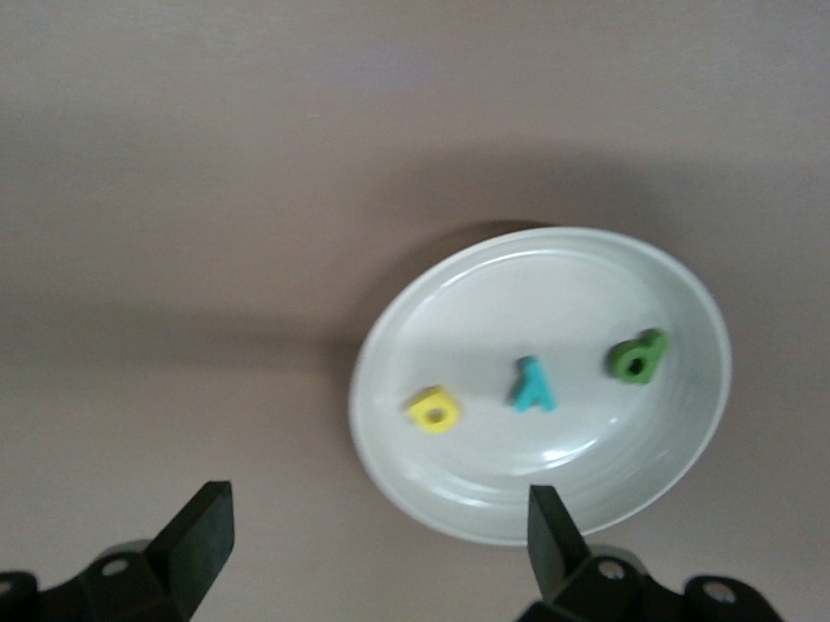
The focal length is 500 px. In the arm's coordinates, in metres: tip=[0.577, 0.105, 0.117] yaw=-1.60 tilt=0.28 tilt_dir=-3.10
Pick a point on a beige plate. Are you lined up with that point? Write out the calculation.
Beige plate: pixel (480, 324)
Where the gripper would land: (390, 349)
Gap right in the image ≈ 0.048 m
Gap up in the image ≈ 0.009 m
Image right, in the arm's axes = (cos(yaw), sin(yaw)) = (cos(-1.60), sin(-1.60)) = (-0.029, -1.000)
Image up, in the arm's axes = (-sin(yaw), cos(yaw)) = (1.000, -0.029)
Move = gap right * image right + gap up * image up = 0.048 * (-0.029, -1.000) + 0.009 * (1.000, -0.029) = (0.008, -0.048) m
Goal = tip + move = (0.577, 0.105) + (0.008, -0.048) = (0.585, 0.057) m
Length of the move = sqrt(0.008^2 + (-0.048)^2) = 0.049 m
Lined up (within 0.02 m)? 0.049 >= 0.02, so no
